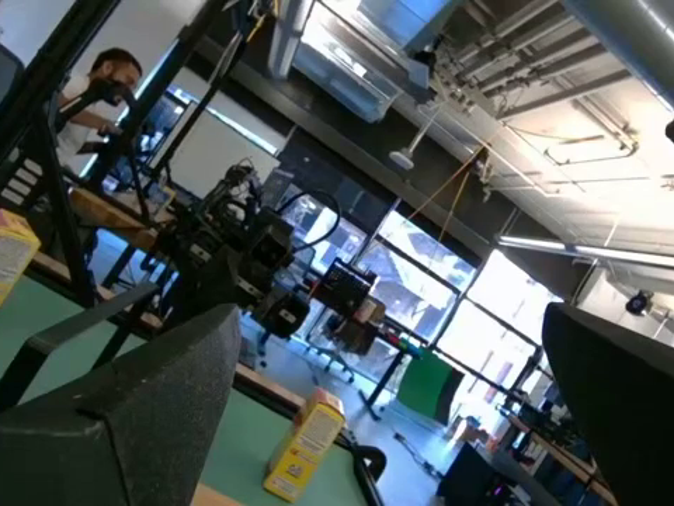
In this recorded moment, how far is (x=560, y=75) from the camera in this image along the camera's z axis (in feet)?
10.76

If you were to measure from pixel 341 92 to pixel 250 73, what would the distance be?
0.97 m

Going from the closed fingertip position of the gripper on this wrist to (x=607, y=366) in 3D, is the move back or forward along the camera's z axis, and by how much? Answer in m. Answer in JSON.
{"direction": "back", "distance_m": 0.028}

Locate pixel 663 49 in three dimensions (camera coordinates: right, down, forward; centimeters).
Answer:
(139.4, -86.6, 185.3)

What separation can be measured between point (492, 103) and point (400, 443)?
2.97 m

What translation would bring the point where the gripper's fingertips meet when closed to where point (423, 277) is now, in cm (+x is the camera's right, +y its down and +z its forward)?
(88.4, 23.7, 458.4)

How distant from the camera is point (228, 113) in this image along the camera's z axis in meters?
4.72

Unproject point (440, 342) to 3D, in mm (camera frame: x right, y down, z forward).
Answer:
(1057, 909, 4595)

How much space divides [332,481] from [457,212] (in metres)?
4.42

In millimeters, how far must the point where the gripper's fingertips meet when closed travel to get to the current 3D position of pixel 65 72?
765

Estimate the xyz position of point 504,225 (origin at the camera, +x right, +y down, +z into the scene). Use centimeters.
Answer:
(183.6, -29.8, 488.1)

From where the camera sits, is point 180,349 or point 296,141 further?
point 296,141

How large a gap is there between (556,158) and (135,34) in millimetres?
3434

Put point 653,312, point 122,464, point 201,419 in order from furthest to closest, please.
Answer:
point 653,312 > point 201,419 > point 122,464

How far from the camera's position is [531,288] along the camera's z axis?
4761mm

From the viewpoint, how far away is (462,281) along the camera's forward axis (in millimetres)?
4729

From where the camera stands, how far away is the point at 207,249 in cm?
56.0

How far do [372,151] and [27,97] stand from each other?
4318 millimetres

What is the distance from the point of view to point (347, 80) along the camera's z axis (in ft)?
15.69

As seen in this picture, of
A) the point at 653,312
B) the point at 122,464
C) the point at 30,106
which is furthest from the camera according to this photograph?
the point at 653,312

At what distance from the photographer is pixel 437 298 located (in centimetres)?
467.4

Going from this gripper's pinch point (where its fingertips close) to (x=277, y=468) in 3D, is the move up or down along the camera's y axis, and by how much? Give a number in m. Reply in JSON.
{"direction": "down", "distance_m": 0.248}

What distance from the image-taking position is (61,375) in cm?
53.0

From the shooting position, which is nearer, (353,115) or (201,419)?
(201,419)

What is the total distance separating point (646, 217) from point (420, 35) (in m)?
2.45

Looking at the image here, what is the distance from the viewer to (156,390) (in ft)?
0.24

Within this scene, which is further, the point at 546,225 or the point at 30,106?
the point at 546,225
